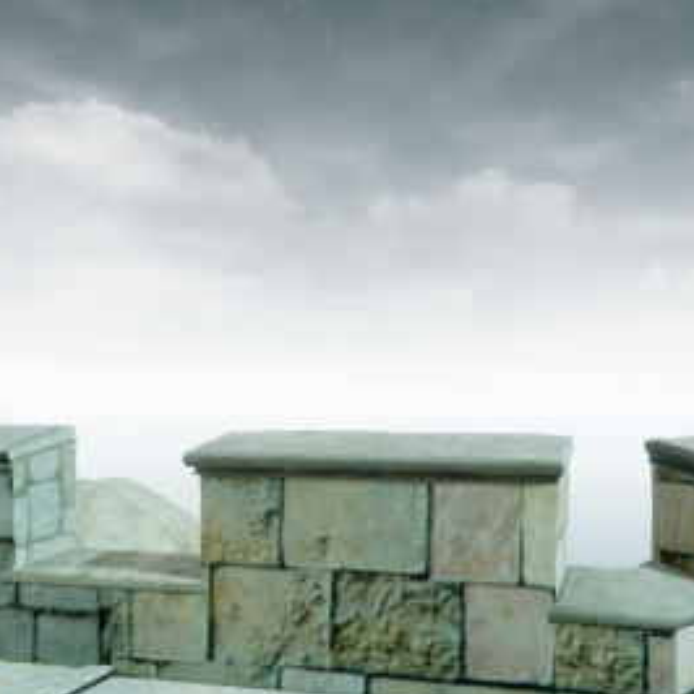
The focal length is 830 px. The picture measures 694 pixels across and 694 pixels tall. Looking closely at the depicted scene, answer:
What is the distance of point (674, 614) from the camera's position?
425 cm

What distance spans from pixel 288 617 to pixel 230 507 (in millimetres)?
764

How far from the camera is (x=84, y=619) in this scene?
5591mm

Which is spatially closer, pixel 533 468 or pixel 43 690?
pixel 533 468

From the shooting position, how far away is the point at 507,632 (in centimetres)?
460

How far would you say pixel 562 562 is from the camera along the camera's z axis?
479 centimetres

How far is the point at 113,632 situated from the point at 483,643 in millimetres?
2443

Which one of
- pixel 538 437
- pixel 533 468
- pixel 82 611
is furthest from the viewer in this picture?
pixel 82 611

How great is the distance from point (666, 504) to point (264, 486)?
8.41ft

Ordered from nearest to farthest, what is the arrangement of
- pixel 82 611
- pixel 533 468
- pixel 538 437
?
1. pixel 533 468
2. pixel 538 437
3. pixel 82 611

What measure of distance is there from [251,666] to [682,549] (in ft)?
9.21

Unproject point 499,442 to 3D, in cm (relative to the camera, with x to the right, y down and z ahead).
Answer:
(97, 63, 502)

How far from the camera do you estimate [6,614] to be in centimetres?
580

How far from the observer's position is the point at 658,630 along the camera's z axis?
14.1 feet

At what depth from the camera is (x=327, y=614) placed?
5.01 m

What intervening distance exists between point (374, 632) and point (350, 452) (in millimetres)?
1087

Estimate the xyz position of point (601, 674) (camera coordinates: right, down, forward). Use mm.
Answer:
(1447, 1879, 4401)

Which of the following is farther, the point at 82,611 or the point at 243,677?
the point at 82,611

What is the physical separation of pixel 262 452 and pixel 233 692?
148cm

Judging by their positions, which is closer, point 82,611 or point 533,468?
point 533,468

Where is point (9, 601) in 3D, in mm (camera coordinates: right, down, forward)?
(-2178, 1747, 5809)

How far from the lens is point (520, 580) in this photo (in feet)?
15.1

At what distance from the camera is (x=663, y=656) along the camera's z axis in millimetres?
4294
